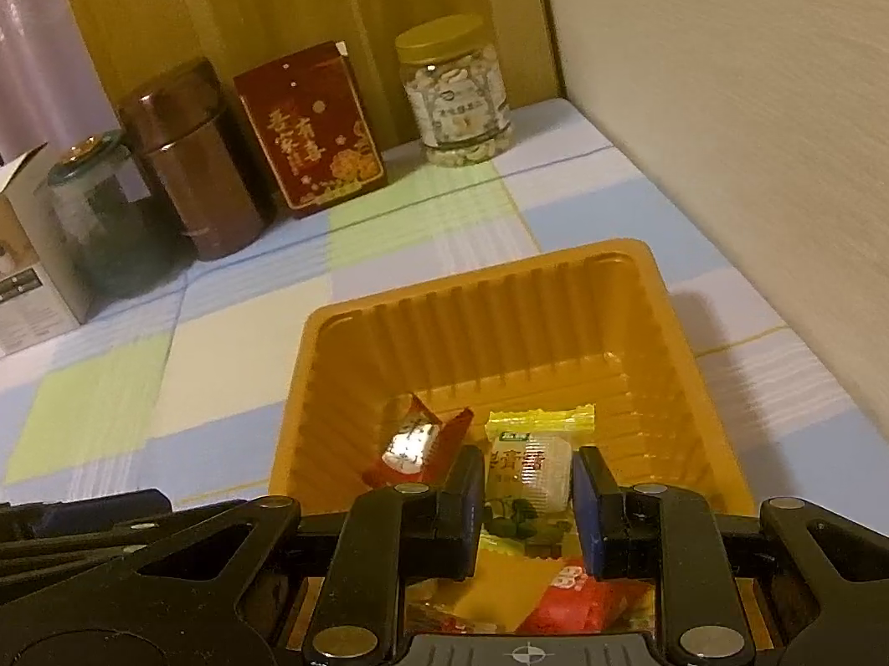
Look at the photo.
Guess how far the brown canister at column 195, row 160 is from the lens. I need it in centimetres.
around 53.8 centimetres
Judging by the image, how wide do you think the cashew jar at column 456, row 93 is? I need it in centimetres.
around 9.5 centimetres
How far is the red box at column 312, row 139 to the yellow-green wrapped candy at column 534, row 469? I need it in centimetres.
around 51.9 centimetres
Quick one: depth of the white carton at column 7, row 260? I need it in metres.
around 0.489 metres
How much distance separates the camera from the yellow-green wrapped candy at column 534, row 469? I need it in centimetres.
around 13.8 centimetres
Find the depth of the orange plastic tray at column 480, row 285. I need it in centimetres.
around 36.6 centimetres
